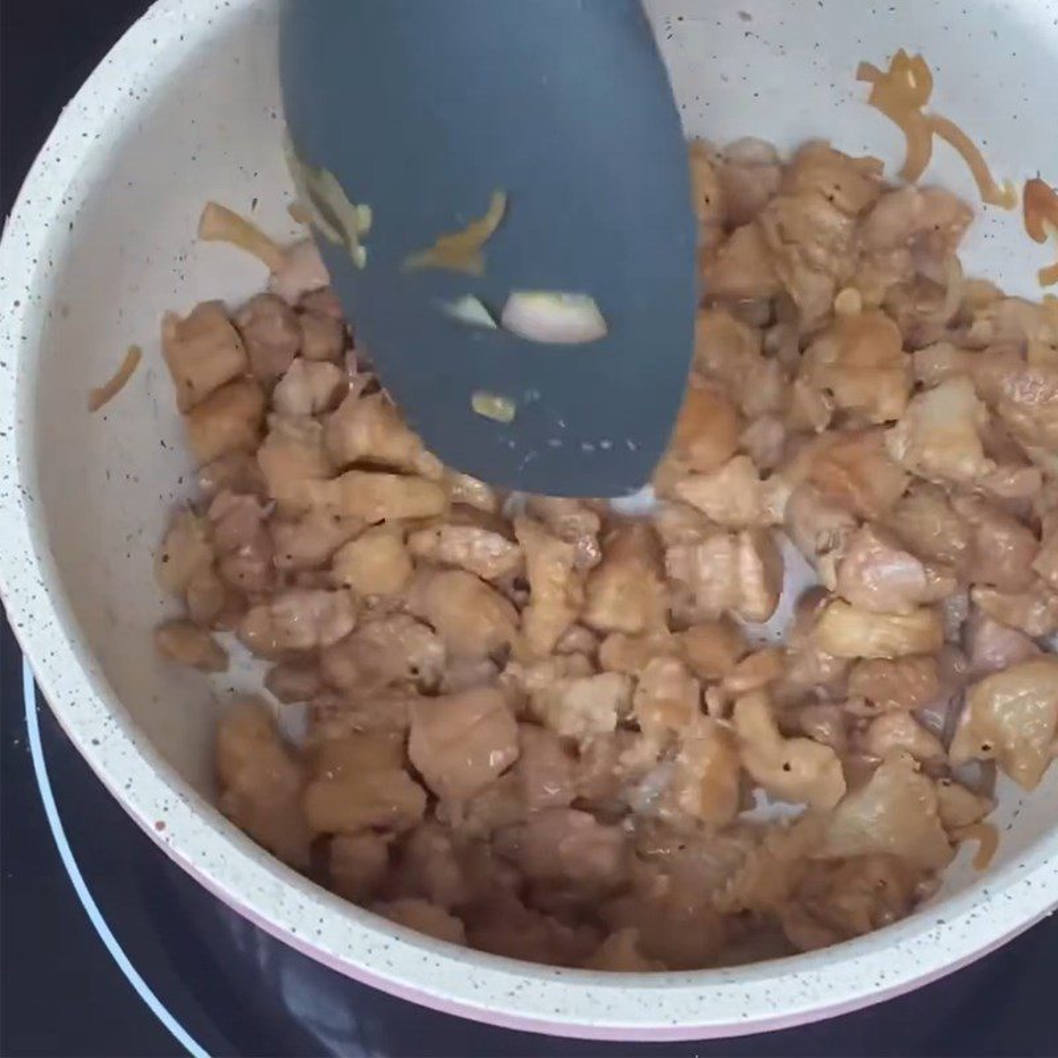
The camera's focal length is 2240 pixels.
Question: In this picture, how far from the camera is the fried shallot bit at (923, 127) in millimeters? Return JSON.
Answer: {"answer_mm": 408}

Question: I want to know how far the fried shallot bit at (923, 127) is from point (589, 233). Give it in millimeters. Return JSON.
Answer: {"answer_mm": 98}

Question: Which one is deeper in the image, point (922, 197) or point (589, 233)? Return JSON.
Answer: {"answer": "point (922, 197)"}

